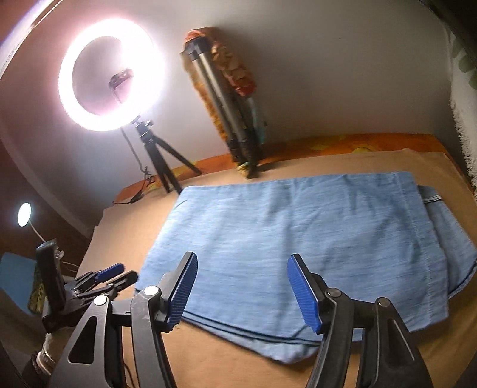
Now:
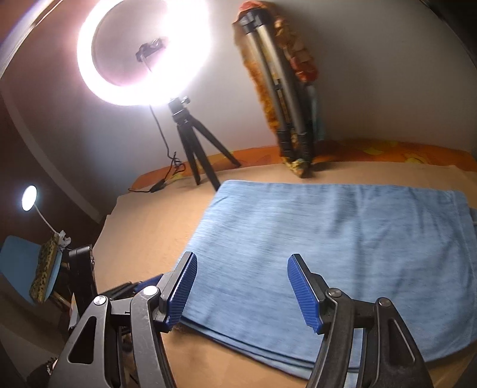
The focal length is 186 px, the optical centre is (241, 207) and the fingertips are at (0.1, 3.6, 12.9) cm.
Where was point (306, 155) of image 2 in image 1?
[250, 158]
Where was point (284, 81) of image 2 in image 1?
[223, 98]
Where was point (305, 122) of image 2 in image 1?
[247, 130]
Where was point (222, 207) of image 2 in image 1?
[182, 209]
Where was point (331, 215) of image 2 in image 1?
[267, 207]
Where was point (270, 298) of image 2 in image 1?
[215, 277]
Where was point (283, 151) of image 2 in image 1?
[234, 157]
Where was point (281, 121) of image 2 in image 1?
[228, 131]
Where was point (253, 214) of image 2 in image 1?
[204, 212]
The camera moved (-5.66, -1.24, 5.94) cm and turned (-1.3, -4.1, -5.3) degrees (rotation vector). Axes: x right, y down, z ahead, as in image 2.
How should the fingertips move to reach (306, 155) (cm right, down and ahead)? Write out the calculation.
Match in image 1: (250, 158)
Lens distortion: too large to triangulate
Depth ≈ 29.9 cm
Right of the camera ≈ 11.3 cm
Down from the camera ≈ -9.1 cm
From the fingertips = (right, down, depth) − fingertips = (11.3, -9.1, 29.9) − (0.1, 3.6, 12.9) = (11.2, -12.7, 17.0) cm
Is that point where the fingertips would close? no
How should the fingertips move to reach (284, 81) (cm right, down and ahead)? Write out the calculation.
Match in image 1: (223, 98)
Lens distortion: too large to triangulate
Depth ≈ 23.4 cm
Right of the camera ≈ 6.7 cm
Down from the camera ≈ -19.7 cm
From the fingertips = (right, down, depth) − fingertips = (6.7, -19.7, 23.4) − (0.1, 3.6, 12.9) = (6.6, -23.3, 10.5) cm
Is that point where the fingertips would close? no
